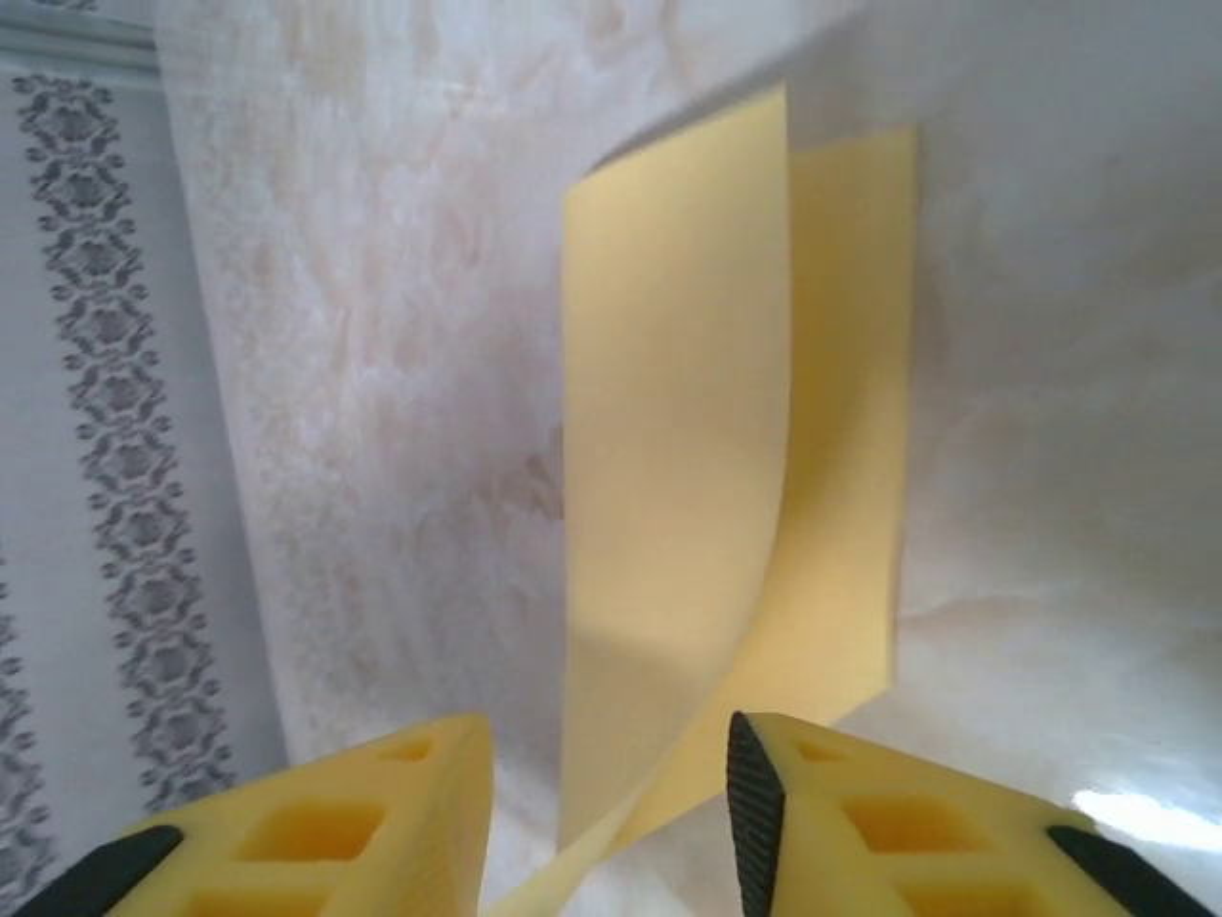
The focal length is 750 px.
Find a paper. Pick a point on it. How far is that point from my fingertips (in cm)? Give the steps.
Where the fingertips would meet: pixel (616, 750), depth ≈ 9.3 cm
Paper: pixel (739, 266), depth ≈ 14.1 cm
Forward = object depth − fingertip depth = 14.1 − 9.3 = 4.8 cm
Right of the fingertips ≈ 2.3 cm
Down from the fingertips ≈ -7.3 cm
Straight-line distance = √(forward² + right² + down²) = √(4.8² + 2.3² + (-7.3)²) = 9.0 cm
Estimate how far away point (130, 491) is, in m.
0.64
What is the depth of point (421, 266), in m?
0.27
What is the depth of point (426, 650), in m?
0.32
